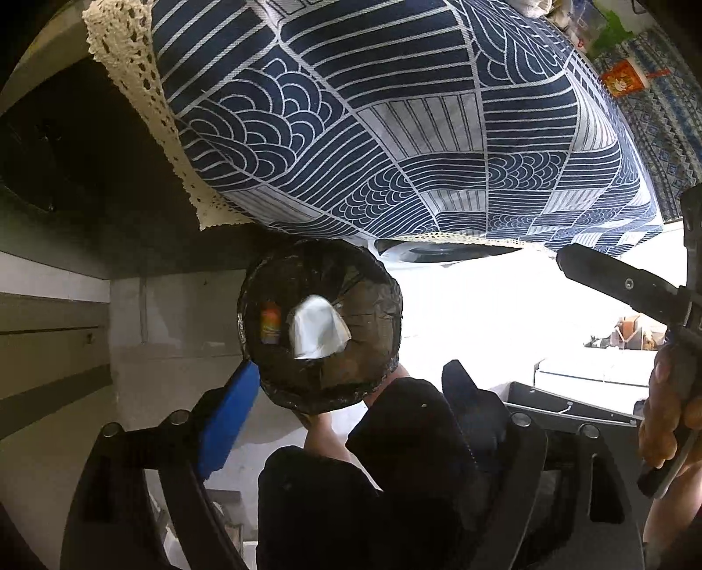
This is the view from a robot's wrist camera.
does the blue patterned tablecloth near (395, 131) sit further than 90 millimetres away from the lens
yep
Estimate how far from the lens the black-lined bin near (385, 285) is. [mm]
426
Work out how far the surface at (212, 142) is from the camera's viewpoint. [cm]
11.4
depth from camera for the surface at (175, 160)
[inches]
6.3
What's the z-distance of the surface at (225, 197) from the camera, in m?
0.190
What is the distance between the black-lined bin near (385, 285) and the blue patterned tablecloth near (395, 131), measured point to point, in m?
0.285
